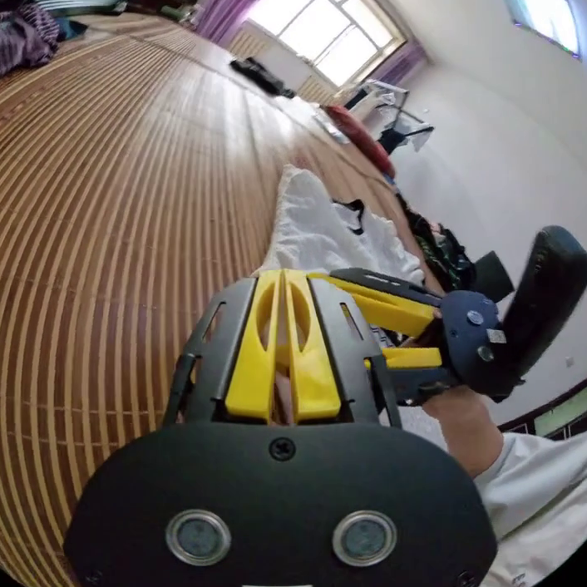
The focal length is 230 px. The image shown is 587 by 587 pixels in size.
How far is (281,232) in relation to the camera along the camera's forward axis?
0.356 m

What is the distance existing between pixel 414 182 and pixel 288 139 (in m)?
3.979

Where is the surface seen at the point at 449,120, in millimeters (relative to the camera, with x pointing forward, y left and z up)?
(3119, -3082, 3212)

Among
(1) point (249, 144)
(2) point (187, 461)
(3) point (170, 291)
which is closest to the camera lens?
(2) point (187, 461)

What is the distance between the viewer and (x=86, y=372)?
12.9 cm

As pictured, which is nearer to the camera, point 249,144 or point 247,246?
point 247,246

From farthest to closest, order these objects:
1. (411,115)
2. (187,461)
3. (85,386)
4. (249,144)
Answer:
1. (411,115)
2. (249,144)
3. (85,386)
4. (187,461)

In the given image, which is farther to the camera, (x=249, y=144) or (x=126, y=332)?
(x=249, y=144)

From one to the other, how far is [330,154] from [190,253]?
3.235 feet

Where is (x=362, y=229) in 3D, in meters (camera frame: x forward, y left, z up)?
(0.688, -0.217, 0.193)

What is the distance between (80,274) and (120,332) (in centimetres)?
6.4

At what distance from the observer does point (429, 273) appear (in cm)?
104.0

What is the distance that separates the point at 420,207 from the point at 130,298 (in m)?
4.364

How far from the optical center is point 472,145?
9.420ft

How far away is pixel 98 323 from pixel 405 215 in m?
1.563

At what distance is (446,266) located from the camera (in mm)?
1194

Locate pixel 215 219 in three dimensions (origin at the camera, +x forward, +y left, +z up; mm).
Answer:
(306, 109, 104)

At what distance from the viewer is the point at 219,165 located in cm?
36.7

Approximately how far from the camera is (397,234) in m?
1.018

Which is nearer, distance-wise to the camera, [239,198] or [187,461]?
[187,461]

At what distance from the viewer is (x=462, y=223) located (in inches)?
122.35

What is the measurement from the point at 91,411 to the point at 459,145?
198.91 inches

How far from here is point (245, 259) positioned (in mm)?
312
